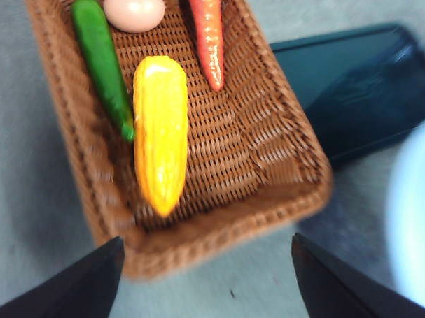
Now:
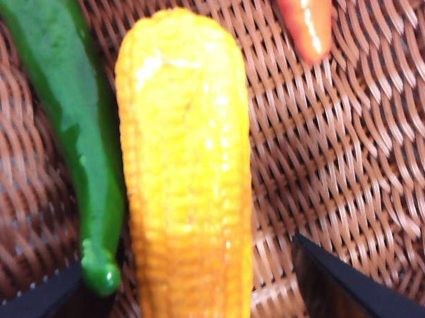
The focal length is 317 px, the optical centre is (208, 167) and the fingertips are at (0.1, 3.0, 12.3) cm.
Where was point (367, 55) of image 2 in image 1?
[238, 89]
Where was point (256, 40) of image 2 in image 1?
[192, 80]
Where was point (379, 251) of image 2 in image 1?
[248, 178]
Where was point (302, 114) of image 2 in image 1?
[212, 113]
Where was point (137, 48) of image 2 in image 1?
[147, 64]
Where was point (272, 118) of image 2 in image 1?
[198, 112]
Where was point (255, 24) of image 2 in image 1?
[192, 73]
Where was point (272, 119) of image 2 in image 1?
[198, 112]
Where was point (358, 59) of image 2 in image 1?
[235, 91]
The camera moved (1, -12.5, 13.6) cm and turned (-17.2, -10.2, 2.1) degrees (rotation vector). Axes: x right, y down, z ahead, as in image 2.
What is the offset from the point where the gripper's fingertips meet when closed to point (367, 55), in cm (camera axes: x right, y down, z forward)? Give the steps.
Same point in image 1: (238, 89)
Lens distortion: small
Without the rotation = (238, 89) rotated by (17.2, 10.2, -2.1) degrees = (300, -32)
Shift in y = -32 − 55 = -87 px
Pixels from centre = -32 − 167 = -199 px
Depth = (focal length × move down − pixels from centre × move ahead) ÷ shift = (317 × (-12.5) − (-199) × 13.6) ÷ (-87) = (-3962.5 − (-2706.4)) ÷ (-87) = -1256.1 ÷ (-87) = 14.4 cm
Right of the camera = (x − centre x) × depth ÷ focal length = (367 − 208) × 14.4 ÷ 317 = 7.2 cm
Down from the camera = (y − centre y) × depth ÷ focal length = (55 − 167) × 14.4 ÷ 317 = -5.1 cm
From the fingertips = (right, down, depth) − fingertips = (7.2, -5.1, 14.4) − (0.1, 3.0, 12.3) = (7.1, -8.1, 2.1) cm
Between the fingers? no
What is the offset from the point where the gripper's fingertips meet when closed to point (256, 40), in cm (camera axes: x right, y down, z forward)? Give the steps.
Same point in image 1: (192, 80)
Lens distortion: small
Without the rotation = (192, 80) rotated by (17.2, 10.2, -2.1) degrees = (245, -37)
Shift in y = -37 − 40 = -77 px
Pixels from centre = -37 − 167 = -204 px
Depth = (focal length × move down − pixels from centre × move ahead) ÷ shift = (317 × (-12.5) − (-204) × 13.6) ÷ (-77) = (-3962.5 − (-2774.4)) ÷ (-77) = -1188.1 ÷ (-77) = 15.4 cm
Right of the camera = (x − centre x) × depth ÷ focal length = (256 − 208) × 15.4 ÷ 317 = 2.3 cm
Down from the camera = (y − centre y) × depth ÷ focal length = (40 − 167) × 15.4 ÷ 317 = -6.2 cm
From the fingertips = (right, down, depth) − fingertips = (2.3, -6.2, 15.4) − (0.1, 3.0, 12.3) = (2.2, -9.2, 3.1) cm
Between the fingers? no
